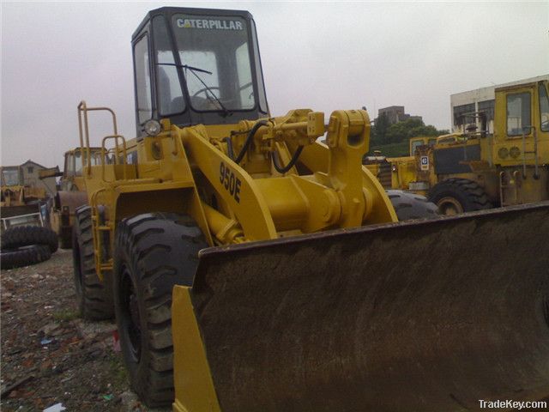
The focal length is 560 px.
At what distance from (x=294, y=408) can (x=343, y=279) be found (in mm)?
714

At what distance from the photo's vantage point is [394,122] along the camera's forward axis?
41.1 m

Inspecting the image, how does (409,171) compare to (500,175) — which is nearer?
(500,175)

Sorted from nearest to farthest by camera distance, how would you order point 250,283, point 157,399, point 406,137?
point 250,283 < point 157,399 < point 406,137

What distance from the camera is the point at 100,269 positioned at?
17.3 ft

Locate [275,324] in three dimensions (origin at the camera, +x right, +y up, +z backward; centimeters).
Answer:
(1, -63, -298)

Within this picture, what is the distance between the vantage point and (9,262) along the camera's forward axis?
11.4m

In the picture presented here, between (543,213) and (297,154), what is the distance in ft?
5.67

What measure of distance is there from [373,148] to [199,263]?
32.4 meters

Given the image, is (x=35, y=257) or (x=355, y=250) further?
(x=35, y=257)

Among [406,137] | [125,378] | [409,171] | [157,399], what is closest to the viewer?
[157,399]

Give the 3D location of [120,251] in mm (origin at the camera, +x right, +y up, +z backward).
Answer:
(-1153, -344, -4223)

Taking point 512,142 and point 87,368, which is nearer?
point 87,368

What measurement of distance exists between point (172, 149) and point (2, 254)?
27.5 feet

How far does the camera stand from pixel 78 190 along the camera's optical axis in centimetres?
1220

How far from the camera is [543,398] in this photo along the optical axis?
3111 mm

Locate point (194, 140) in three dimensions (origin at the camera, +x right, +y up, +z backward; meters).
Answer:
(-0.63, 0.52, -4.45)

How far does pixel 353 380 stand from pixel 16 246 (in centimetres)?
1080

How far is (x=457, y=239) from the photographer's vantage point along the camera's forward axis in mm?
3230

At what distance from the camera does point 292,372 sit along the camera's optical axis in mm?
3016

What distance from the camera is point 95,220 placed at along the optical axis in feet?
17.5

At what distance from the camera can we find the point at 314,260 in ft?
9.39

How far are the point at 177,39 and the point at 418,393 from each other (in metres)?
3.57
